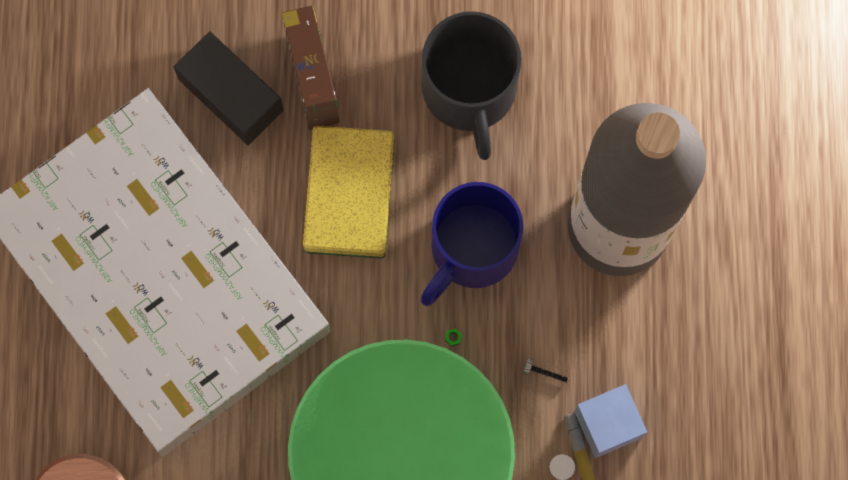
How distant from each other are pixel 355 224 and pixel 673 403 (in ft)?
1.006

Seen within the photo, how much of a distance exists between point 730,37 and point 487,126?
0.245 m

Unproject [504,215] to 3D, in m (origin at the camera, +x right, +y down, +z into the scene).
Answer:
(0.068, -0.021, 1.846)

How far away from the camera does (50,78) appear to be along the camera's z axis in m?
1.880

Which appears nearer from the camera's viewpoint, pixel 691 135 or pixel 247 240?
pixel 691 135

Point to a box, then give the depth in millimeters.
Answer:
(157, 272), 1804 millimeters

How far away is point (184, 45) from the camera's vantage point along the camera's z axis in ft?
6.189

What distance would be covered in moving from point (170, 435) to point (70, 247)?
0.179 m

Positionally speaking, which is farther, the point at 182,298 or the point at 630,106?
the point at 182,298

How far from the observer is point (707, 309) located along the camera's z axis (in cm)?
184.0

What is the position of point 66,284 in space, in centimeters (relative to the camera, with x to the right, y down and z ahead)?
(-29.7, 3.7, 180.2)

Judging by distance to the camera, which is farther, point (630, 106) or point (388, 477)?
point (388, 477)

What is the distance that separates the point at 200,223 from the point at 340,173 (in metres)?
0.126

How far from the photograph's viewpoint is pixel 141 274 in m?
1.804

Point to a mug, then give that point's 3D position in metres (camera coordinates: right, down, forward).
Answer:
(471, 73), at (0.041, -0.144, 1.878)

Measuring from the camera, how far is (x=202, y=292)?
180.1 cm

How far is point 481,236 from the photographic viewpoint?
72.76 inches

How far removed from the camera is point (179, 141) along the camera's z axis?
182.7 centimetres

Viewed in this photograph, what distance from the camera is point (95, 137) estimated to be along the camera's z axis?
1828mm
